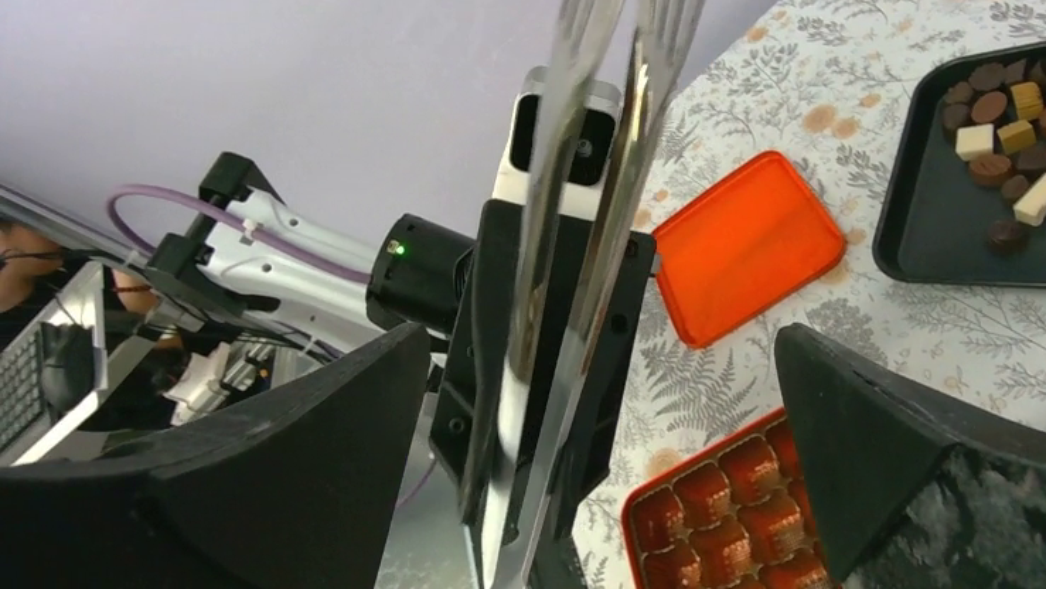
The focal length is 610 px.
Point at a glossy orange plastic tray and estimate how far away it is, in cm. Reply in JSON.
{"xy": [718, 525], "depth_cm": 45.8}
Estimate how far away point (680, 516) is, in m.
0.48
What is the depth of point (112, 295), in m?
0.77
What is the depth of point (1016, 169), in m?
0.50
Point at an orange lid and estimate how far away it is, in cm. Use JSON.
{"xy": [752, 241], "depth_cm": 64.2}
